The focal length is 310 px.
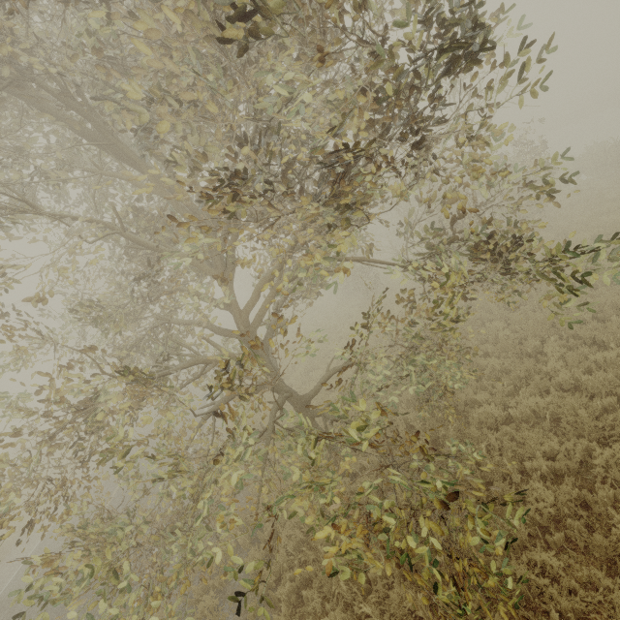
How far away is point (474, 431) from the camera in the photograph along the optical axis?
731cm

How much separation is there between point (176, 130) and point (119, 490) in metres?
15.6

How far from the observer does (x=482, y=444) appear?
22.8ft

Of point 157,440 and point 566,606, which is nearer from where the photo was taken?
point 566,606

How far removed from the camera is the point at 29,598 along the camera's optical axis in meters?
3.97

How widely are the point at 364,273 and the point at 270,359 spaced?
12.6m

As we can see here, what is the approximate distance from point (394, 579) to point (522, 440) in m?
3.75

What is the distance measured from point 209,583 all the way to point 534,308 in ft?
40.9

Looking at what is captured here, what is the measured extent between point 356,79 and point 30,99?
5.74 m

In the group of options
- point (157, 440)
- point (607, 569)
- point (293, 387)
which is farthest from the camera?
point (157, 440)

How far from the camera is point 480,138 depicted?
3521mm

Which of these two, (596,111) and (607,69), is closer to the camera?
(596,111)

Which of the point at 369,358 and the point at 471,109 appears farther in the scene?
the point at 369,358

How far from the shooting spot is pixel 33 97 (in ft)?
16.1

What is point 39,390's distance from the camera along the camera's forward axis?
17.3 feet

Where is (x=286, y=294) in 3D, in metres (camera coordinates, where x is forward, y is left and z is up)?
(3.23, 0.25, 0.17)

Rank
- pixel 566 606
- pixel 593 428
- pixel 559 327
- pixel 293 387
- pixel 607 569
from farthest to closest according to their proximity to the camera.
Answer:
pixel 293 387, pixel 559 327, pixel 593 428, pixel 607 569, pixel 566 606

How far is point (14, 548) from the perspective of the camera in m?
14.1

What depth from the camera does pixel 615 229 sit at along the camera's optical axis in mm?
12195

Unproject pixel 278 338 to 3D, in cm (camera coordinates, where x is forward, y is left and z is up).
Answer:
(2155, 219, -199)

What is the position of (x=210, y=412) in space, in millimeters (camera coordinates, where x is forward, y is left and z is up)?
(6117, 1959, -2017)

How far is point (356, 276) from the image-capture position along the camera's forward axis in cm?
1895

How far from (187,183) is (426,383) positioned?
5813 millimetres
